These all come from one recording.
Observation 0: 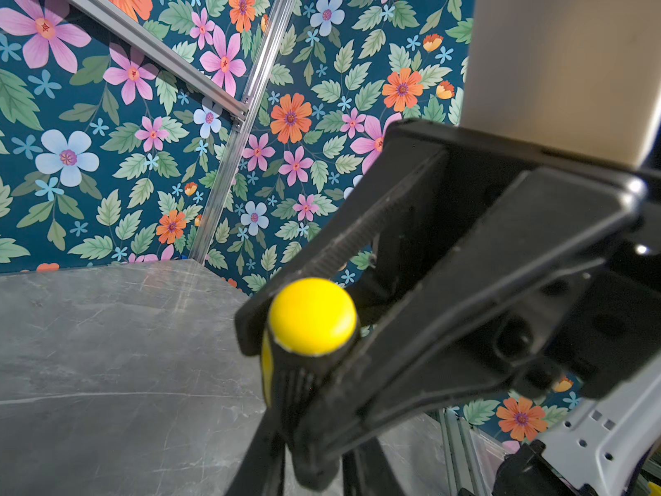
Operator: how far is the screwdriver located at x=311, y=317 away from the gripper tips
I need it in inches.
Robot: 1.9 in
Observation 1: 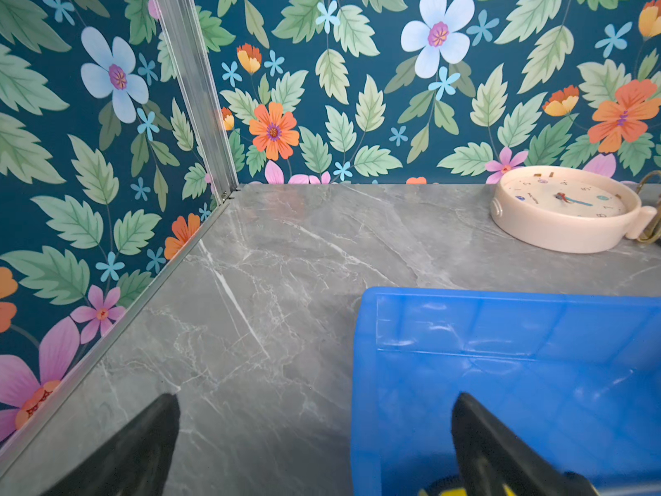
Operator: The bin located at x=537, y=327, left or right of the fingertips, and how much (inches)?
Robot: right 5.8 in
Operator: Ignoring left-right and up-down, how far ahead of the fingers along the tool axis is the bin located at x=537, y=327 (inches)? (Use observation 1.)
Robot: 3.1 in
